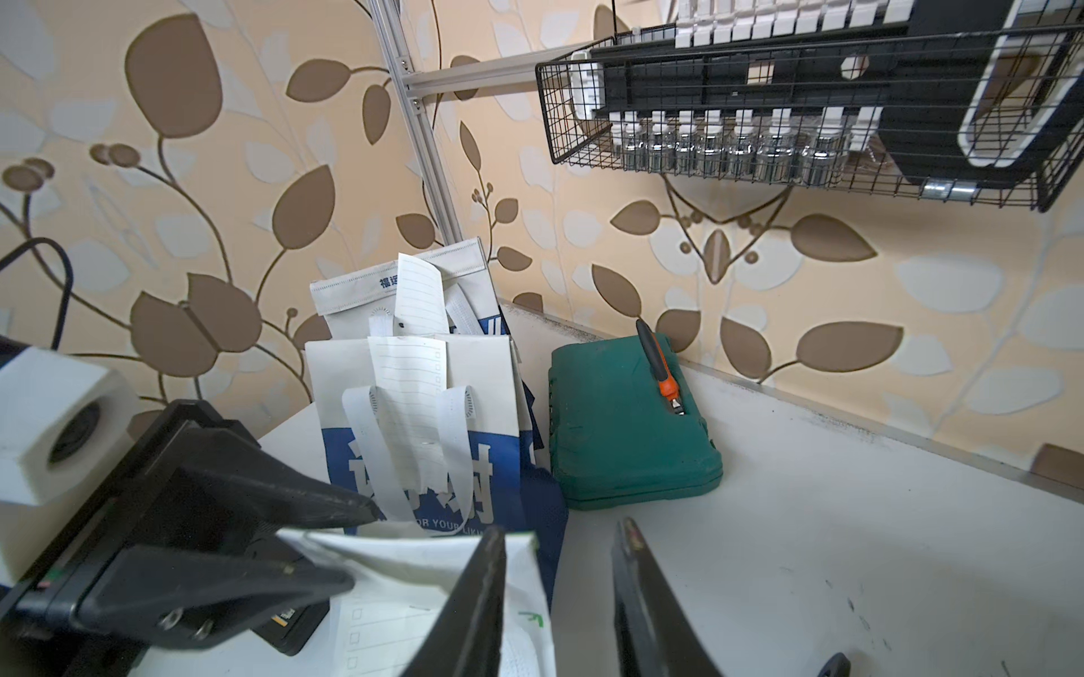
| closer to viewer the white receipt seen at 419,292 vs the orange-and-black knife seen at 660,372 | The white receipt |
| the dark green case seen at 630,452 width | 7.5 inches |
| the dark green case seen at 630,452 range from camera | 17.5 inches |
